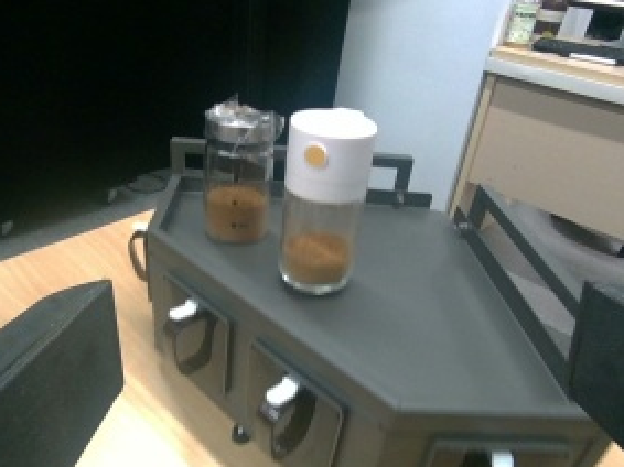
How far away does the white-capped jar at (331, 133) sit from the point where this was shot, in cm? 30.8 cm.
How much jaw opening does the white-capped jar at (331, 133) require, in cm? 5.6 cm.
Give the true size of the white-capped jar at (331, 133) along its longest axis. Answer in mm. 137 mm.
